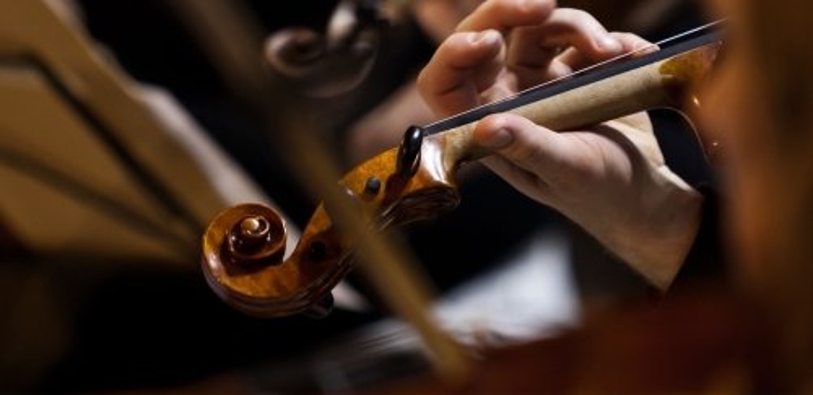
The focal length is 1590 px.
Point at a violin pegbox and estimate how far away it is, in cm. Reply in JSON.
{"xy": [322, 243], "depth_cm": 70.4}
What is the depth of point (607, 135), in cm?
67.0
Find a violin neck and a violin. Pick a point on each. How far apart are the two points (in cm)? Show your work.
Violin neck: pixel (594, 96), depth ~ 66.3 cm
Violin: pixel (436, 174), depth ~ 69.2 cm
Gap in the image plane ~ 7.3 cm
Depth gap = 69.2 - 66.3 = 2.9 cm
Distance = sqrt(gap in the image plane**2 + depth gap**2) = sqrt(7.3**2 + 2.9**2) = 7.9 cm
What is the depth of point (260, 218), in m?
0.706
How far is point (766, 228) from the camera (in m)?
0.418
